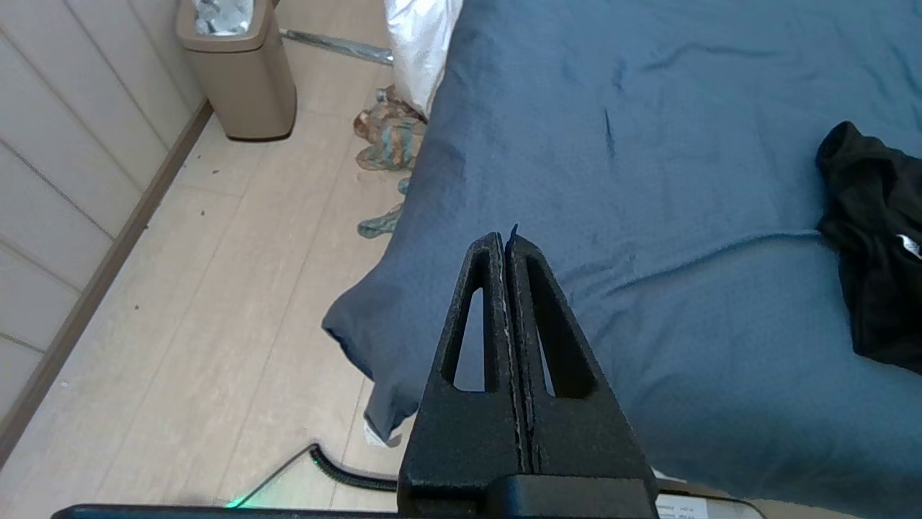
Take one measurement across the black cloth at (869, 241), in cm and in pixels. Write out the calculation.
True size ≈ 21.3 cm
Edge pixels: (869, 137), (869, 357)
Size in the image = 357 − 137 = 220 px
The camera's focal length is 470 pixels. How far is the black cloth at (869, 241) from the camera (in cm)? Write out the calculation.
Depth = focal length × true size / size in the image = 470 × 21.3 / 220 = 45.5 cm
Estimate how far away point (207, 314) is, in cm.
98.8
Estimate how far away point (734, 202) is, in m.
0.453
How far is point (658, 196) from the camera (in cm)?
45.4
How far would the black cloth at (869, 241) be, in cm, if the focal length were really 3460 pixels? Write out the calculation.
Depth = focal length × true size / size in the image = 3460 × 21.3 / 220 = 335.0 cm
